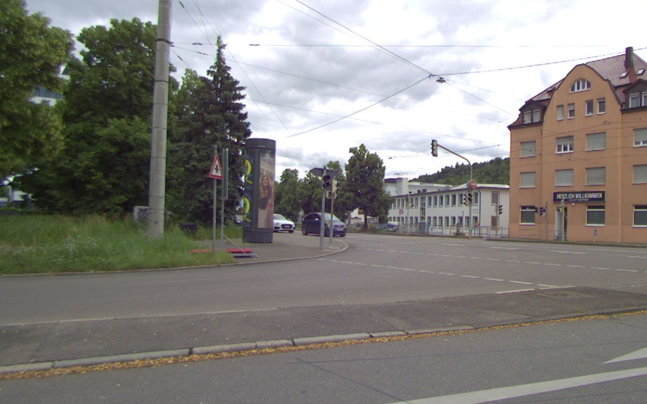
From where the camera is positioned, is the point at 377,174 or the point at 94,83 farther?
the point at 377,174

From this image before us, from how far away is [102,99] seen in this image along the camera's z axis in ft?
116

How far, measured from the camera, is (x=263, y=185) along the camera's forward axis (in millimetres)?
22515

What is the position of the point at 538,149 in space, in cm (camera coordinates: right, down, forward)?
(2241, -534, 4683)

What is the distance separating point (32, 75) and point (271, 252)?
30.6ft

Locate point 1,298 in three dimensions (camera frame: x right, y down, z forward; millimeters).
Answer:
(-5329, 1550, 8251)

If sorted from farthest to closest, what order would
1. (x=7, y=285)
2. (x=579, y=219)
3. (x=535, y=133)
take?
(x=535, y=133)
(x=579, y=219)
(x=7, y=285)

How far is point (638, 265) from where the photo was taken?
39.5ft

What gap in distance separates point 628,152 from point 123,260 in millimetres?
42766

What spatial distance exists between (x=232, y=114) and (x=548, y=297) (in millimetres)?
23705

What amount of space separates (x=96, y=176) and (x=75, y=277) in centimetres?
2274

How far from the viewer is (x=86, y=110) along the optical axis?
113 ft

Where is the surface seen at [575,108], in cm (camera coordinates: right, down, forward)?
(2468, -882, 4356)

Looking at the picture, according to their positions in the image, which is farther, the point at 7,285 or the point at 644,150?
the point at 644,150

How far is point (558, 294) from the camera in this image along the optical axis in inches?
302

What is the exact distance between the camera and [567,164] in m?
44.1

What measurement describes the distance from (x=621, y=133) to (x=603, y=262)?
34.2m

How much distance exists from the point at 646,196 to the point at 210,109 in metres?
36.9

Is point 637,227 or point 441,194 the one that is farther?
point 441,194

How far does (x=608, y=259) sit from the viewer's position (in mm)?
13731

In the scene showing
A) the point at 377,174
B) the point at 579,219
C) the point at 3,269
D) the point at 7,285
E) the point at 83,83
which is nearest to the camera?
the point at 7,285

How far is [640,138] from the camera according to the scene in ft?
131

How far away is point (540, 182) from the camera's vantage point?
46.2m
